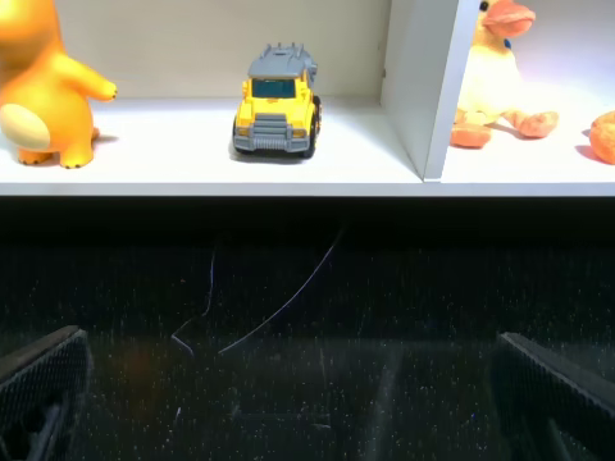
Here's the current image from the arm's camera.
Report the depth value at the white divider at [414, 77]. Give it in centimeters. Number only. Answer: 33.5
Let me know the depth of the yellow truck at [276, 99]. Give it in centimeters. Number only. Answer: 30.7
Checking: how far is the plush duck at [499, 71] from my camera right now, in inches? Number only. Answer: 14.2
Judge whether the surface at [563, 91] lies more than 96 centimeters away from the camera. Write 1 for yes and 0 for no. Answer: 0
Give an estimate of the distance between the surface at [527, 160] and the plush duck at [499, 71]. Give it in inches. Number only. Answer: 3.1
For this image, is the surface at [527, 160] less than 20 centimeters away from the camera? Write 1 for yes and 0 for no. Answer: 0
